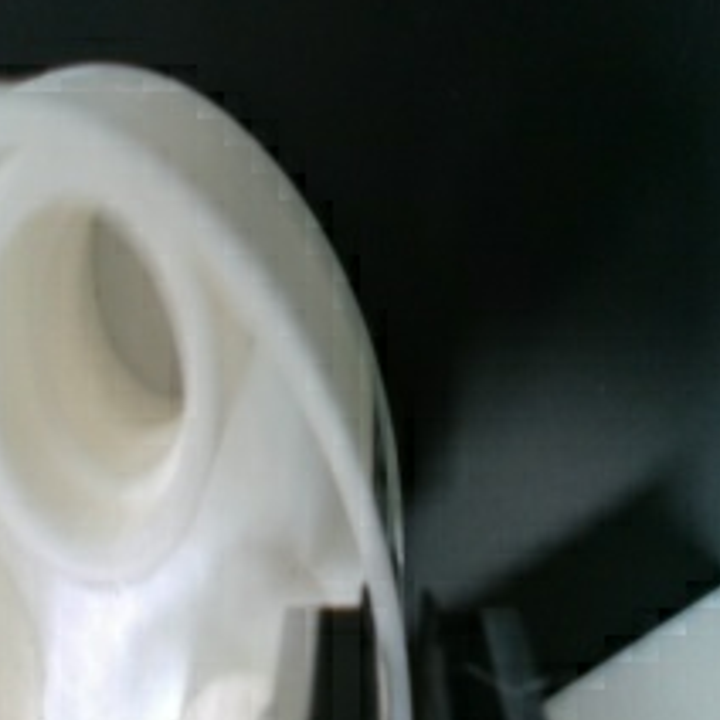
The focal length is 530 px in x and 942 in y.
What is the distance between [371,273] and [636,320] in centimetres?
4.6

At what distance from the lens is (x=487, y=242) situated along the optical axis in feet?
0.299

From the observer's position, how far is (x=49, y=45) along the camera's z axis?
0.287ft

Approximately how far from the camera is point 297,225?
0.098m

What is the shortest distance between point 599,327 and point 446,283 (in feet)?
0.088

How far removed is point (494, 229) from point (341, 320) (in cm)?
2.9

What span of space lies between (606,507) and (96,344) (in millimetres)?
99

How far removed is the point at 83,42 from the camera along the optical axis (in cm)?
8.7

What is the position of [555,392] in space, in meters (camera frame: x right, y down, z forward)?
(0.035, 0.003, 0.096)

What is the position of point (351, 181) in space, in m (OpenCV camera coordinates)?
(-0.001, -0.017, 0.090)

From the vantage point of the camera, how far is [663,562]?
0.101 m

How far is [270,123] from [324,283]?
2.0 centimetres

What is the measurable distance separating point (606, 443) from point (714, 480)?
21mm

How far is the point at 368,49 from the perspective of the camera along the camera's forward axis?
86 mm

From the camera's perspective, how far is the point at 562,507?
0.328 feet

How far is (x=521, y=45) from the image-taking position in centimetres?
8.5

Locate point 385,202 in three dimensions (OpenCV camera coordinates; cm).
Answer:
(0.4, -1.5, 9.1)

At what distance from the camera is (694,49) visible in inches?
3.31
